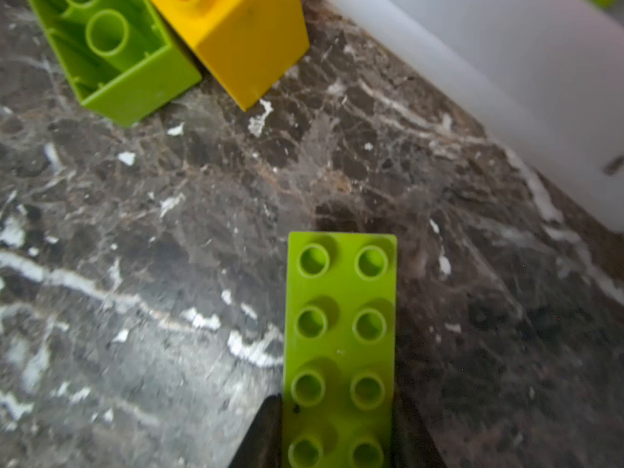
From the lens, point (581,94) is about 64 millimeters away.
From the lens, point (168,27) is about 94 millimeters away.
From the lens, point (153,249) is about 117 millimeters away.
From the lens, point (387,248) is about 86 millimeters away.
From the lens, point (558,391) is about 99 millimeters away.
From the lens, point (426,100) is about 105 millimeters away.
